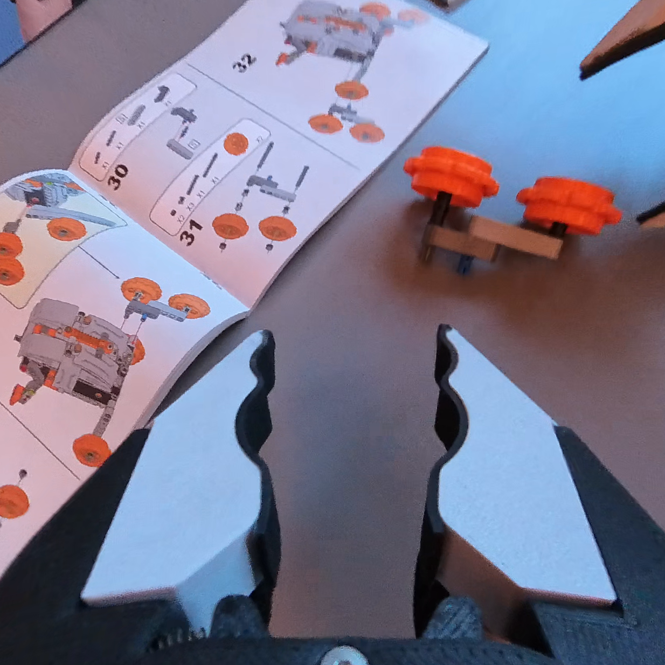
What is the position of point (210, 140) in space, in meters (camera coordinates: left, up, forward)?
(0.057, 0.089, 0.222)

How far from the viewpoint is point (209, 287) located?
0.196m

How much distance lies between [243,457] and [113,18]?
0.287 m

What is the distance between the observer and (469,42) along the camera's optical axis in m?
0.234

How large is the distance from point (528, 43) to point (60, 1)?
25.2 cm

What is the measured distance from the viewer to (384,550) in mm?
154

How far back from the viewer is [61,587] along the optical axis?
6.2 cm

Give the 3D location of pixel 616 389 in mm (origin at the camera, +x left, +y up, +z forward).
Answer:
(-114, -24, 165)

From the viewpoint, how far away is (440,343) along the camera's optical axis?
12.7 centimetres

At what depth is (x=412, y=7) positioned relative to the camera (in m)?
0.247

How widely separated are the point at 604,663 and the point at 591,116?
0.234m

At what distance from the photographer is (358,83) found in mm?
232

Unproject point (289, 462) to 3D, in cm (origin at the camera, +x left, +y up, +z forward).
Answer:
(1.7, -5.4, 17.0)

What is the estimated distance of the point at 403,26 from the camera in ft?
0.794

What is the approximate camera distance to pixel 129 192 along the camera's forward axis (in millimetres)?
219
